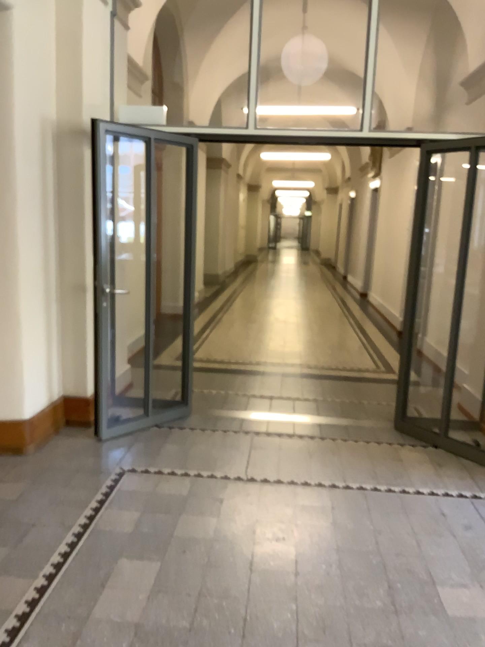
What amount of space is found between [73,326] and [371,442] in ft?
7.51

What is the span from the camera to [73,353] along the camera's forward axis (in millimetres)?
3943

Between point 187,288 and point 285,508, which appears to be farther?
point 187,288

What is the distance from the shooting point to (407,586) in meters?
2.35

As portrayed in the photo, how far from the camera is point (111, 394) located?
3969 mm

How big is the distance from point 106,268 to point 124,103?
1.69 m

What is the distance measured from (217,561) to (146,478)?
91 cm

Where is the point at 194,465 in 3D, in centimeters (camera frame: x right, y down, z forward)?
(-30, 93, 343)

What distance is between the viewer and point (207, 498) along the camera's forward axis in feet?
9.92

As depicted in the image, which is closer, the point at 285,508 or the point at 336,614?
the point at 336,614

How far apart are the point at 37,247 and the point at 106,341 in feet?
2.46

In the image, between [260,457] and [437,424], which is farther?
[437,424]

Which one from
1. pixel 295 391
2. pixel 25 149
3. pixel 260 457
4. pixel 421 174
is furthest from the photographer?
pixel 295 391

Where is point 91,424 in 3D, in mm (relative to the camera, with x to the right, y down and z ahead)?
(-1067, 766, 3875)

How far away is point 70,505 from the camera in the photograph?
2.91 metres

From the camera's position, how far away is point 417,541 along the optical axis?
2.71 m

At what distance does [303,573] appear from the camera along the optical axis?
242 cm

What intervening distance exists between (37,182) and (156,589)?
2548 millimetres

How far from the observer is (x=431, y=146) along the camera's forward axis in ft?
12.7

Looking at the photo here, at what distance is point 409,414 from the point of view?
4.33m

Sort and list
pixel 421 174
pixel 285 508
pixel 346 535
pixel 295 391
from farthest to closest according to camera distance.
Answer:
1. pixel 295 391
2. pixel 421 174
3. pixel 285 508
4. pixel 346 535

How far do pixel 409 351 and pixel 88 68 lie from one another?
3.02 meters

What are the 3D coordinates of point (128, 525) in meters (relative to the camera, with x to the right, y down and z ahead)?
(-0.56, 1.05, 2.73)
